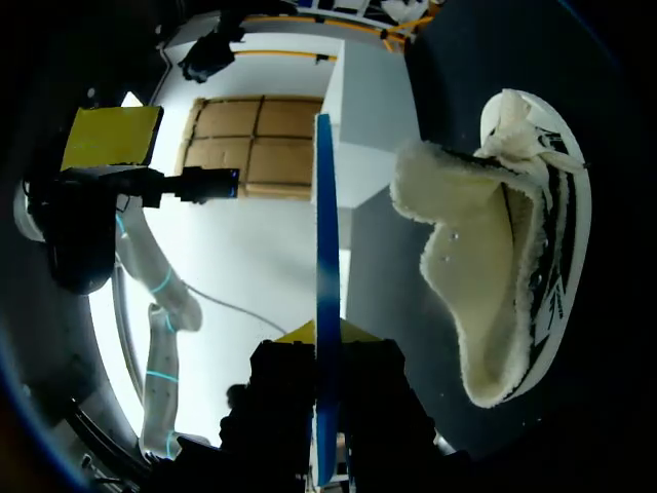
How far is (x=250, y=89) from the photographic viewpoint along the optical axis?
1.387 metres

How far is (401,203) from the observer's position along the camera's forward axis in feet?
0.421

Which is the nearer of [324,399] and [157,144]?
[324,399]

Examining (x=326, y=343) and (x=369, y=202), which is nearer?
(x=326, y=343)

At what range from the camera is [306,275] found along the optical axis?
1.485 m

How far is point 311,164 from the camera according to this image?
1372 millimetres

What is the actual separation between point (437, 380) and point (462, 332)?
15.6 cm

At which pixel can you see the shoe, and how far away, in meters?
(503, 257), 0.126 meters

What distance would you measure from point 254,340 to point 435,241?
158.3cm

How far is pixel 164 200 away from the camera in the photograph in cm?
129.4

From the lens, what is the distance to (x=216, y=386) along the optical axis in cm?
134.2

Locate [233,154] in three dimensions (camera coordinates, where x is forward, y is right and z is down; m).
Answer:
(1.307, -0.653, -0.606)

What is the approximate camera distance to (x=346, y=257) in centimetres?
126.5

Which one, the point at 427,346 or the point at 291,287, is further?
the point at 291,287

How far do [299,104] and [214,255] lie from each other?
124.9cm

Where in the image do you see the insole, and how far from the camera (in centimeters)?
(323,257), 8.3 centimeters

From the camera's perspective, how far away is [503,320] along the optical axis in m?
0.120

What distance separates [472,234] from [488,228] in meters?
0.015

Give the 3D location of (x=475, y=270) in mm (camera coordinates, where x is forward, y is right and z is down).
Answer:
(129, 104, 19)
